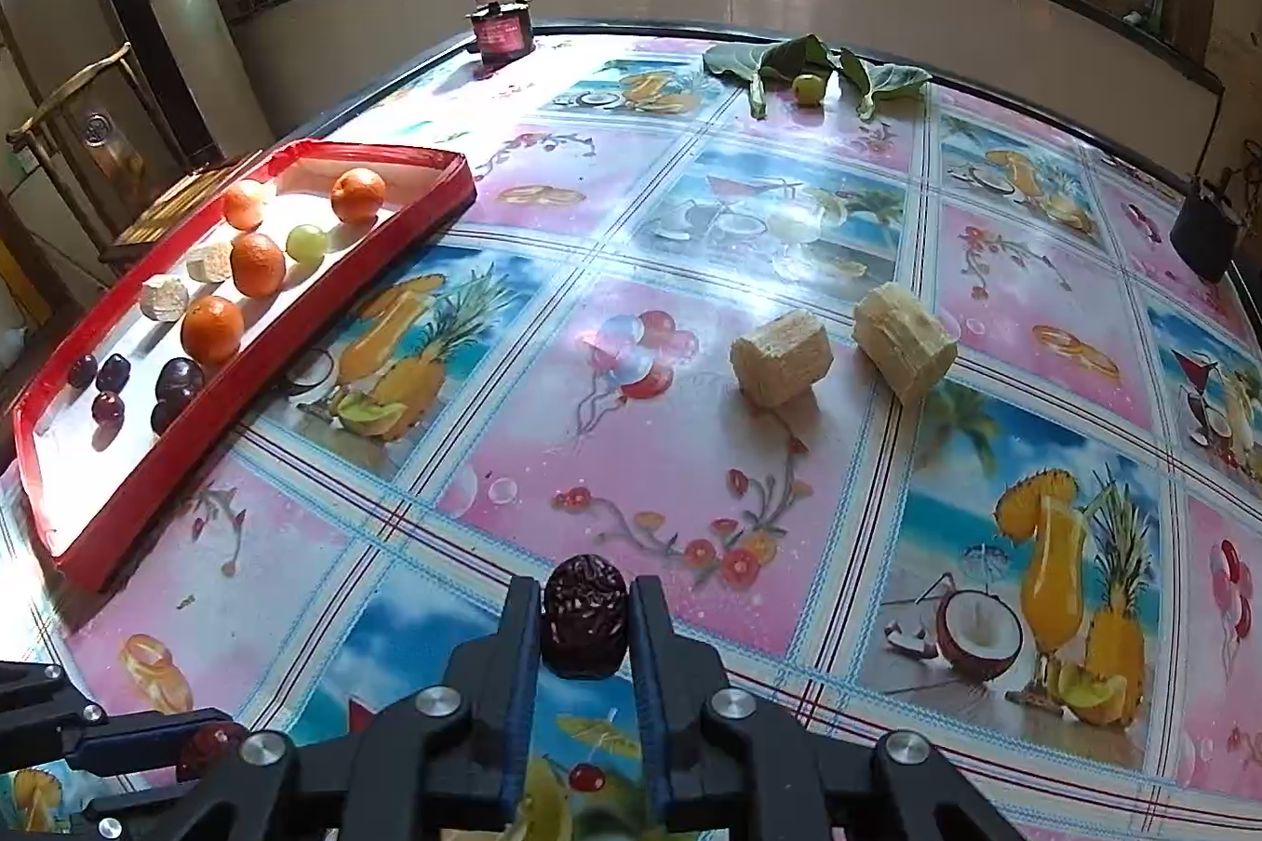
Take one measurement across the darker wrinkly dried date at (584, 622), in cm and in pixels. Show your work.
Actual size: about 2.7 cm
Edges: (584, 554), (584, 679)
Size in the image = 679 - 554 = 125 px
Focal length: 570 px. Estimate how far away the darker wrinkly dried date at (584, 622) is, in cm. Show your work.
Depth = focal length * actual size / size in the image = 570 * 2.7 / 125 = 12.3 cm
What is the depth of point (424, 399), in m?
0.22
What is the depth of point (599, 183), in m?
0.30
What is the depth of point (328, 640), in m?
0.17
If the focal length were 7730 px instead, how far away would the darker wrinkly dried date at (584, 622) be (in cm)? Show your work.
Depth = focal length * actual size / size in the image = 7730 * 2.7 / 125 = 167.0 cm
